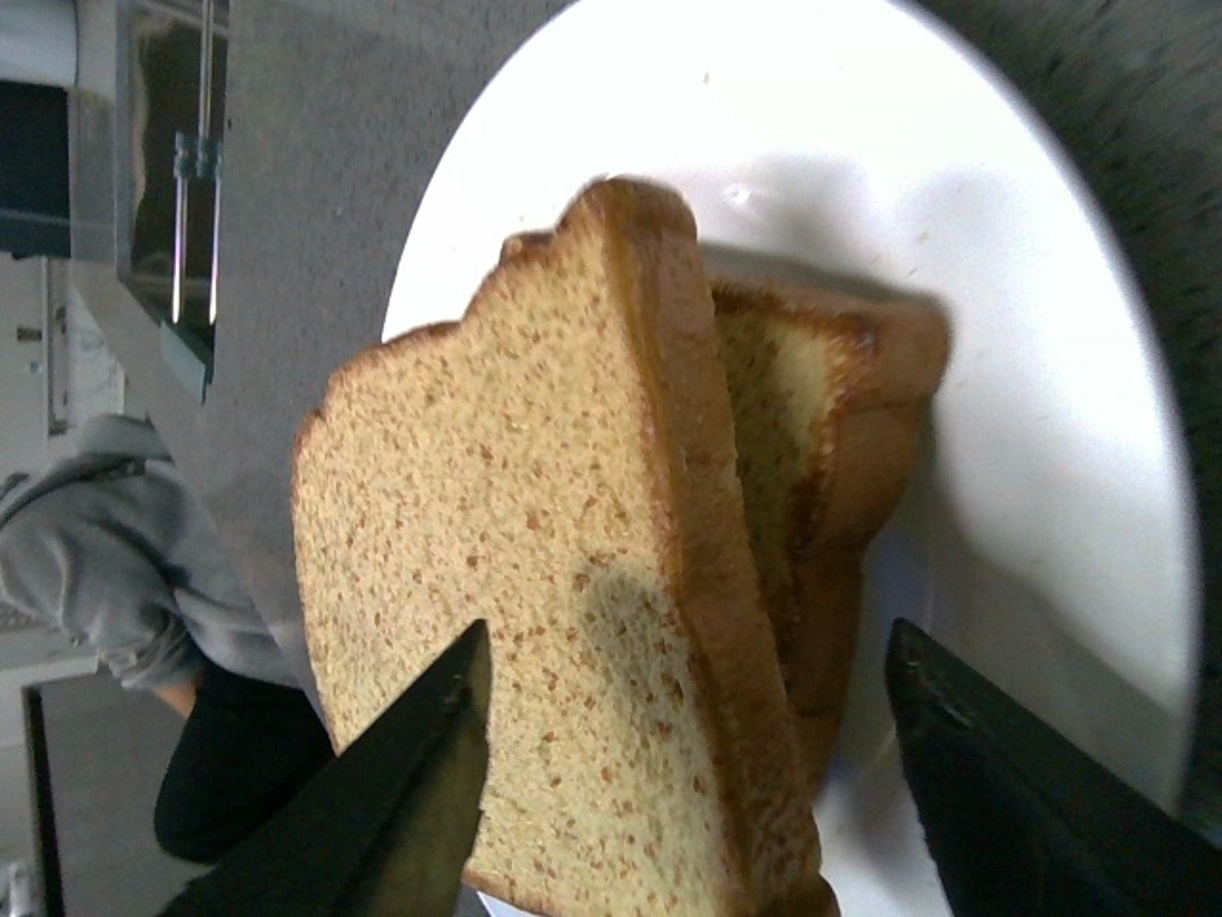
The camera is 4.8 in above the table.
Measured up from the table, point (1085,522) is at 0.8 in.
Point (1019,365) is 0.8 in above the table.
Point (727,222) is 0.7 in above the table.
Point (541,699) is 2.1 in above the table.
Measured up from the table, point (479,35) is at 0.0 in.
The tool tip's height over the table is 2.1 in.
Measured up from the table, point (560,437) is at 2.3 in.
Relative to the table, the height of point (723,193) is 0.8 in.
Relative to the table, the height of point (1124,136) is 0.0 in.
